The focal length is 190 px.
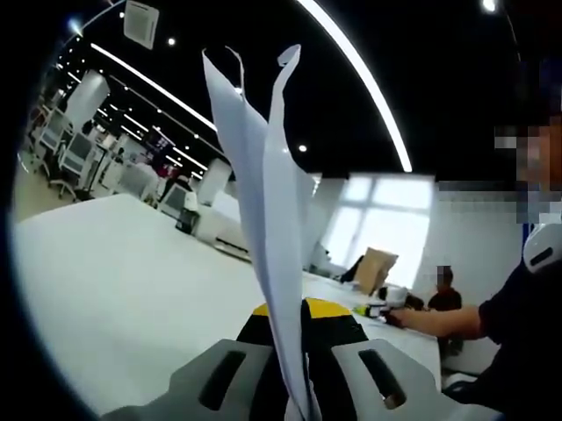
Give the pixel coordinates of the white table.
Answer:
(114, 289)

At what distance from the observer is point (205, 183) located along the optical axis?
493.2cm

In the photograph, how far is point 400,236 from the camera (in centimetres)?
240.5

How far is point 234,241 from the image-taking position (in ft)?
2.752

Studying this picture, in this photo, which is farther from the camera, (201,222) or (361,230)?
(361,230)

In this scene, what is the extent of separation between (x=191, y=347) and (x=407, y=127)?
2.981 metres

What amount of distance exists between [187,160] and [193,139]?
694 millimetres

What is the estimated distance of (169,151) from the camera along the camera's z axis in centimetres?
241.8

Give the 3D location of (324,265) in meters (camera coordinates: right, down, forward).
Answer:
(0.412, 0.806, 2.677)

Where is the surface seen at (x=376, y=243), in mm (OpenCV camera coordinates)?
(1208, 486, 2616)

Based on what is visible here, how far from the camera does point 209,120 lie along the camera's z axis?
3.433 m

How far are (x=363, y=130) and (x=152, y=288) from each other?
316.9 centimetres

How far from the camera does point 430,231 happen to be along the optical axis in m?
2.115

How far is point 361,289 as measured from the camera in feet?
5.151

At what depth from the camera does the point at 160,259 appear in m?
0.283

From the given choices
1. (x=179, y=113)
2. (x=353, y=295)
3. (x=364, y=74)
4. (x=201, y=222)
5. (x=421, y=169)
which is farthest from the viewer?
(x=179, y=113)

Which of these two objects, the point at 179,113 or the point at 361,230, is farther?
the point at 179,113

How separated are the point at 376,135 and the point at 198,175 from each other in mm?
4959
